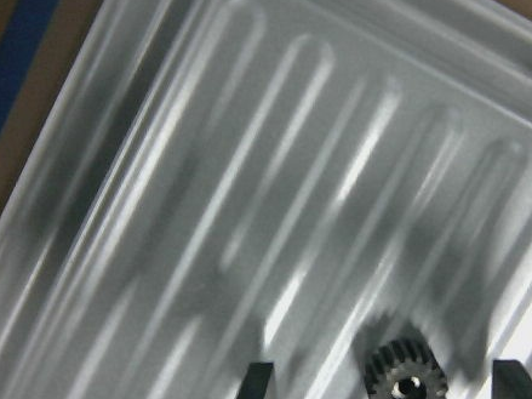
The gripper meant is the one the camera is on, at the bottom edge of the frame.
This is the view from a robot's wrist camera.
[request] In the gripper's own coordinates, how far up or down is the bearing gear from its approach axis? Measure in mm.
[reply] Up: 5 millimetres
[request] camera to the bearing gear distance pls
Measure in mm.
[reply] 152 millimetres
[request] What's the left-right separation from the fingertips to the bearing gear? Measure in mm.
[reply] Right: 6 millimetres
